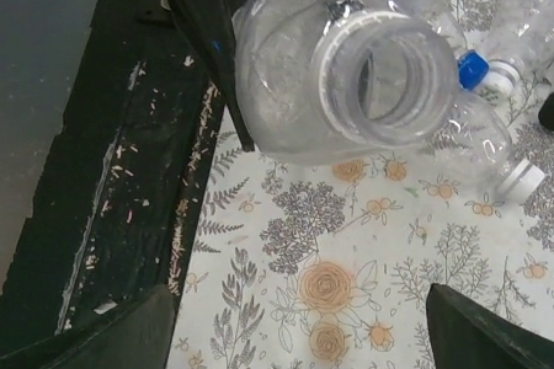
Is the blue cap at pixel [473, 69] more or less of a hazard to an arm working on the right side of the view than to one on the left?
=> more
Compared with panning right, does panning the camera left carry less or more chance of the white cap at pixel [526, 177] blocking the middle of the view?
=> less
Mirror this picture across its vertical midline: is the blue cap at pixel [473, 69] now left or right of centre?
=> left
